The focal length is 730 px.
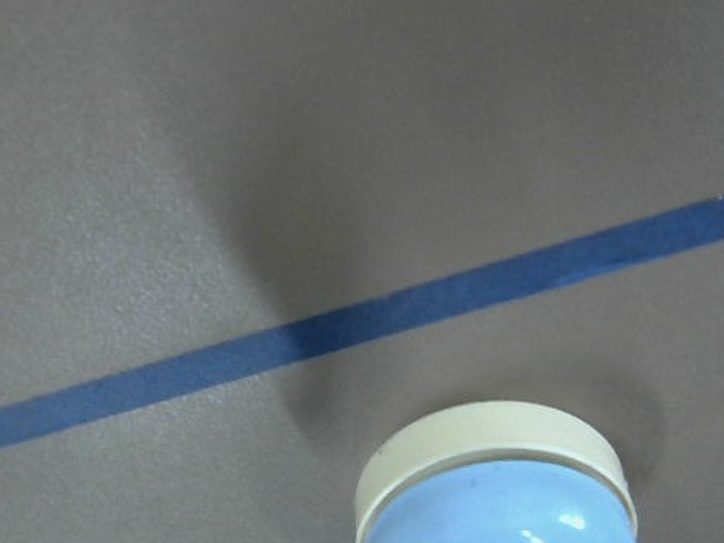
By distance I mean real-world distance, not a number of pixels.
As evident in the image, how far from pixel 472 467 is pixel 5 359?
9.9 centimetres

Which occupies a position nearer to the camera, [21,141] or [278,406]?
[21,141]

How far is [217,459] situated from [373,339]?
0.049 meters

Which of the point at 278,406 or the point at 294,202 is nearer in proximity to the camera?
the point at 294,202

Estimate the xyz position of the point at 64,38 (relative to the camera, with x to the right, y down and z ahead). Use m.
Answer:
(-0.048, -0.038, 0.120)

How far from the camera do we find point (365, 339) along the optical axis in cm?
15.3

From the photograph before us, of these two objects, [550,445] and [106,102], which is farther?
[550,445]

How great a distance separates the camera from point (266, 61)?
122 mm

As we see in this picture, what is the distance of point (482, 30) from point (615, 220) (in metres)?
0.046

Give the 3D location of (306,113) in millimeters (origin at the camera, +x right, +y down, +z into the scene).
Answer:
(-10, -28, 127)

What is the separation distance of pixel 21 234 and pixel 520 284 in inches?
3.78

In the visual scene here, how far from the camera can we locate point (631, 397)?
0.528 feet

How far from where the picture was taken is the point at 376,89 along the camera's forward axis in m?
0.124

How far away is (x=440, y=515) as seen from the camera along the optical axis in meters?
0.149

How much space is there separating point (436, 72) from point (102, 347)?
0.290ft

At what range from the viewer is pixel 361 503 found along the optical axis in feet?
0.551

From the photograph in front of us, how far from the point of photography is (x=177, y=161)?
0.432 ft

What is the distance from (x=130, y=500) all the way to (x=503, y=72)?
13.1 cm

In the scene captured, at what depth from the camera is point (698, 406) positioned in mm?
162

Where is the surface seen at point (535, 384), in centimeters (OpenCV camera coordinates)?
(3.8, 2.5, 15.9)

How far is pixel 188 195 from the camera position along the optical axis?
0.135 m
